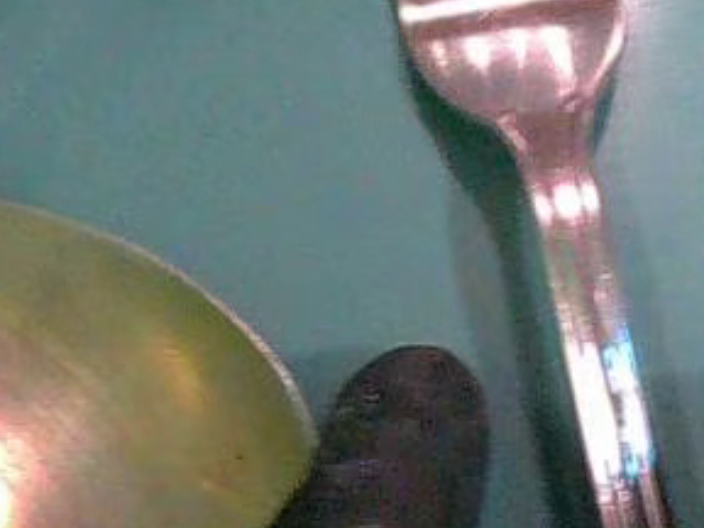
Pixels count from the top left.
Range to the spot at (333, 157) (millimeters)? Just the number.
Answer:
114
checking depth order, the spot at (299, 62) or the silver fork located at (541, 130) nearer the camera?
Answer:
silver fork located at (541, 130)
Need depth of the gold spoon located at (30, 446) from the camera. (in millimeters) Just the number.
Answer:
98
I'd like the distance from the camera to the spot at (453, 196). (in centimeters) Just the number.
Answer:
11.1
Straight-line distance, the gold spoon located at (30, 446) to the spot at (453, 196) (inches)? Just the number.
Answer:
2.0
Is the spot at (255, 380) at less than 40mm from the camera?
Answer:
no
